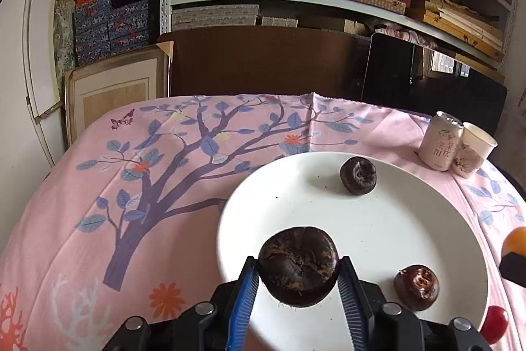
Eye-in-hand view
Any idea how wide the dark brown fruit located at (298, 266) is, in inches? 1.5 in or so.
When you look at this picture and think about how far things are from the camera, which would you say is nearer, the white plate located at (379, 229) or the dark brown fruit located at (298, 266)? The dark brown fruit.
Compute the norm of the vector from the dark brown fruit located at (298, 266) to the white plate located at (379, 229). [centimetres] Roughly 15.6 cm.
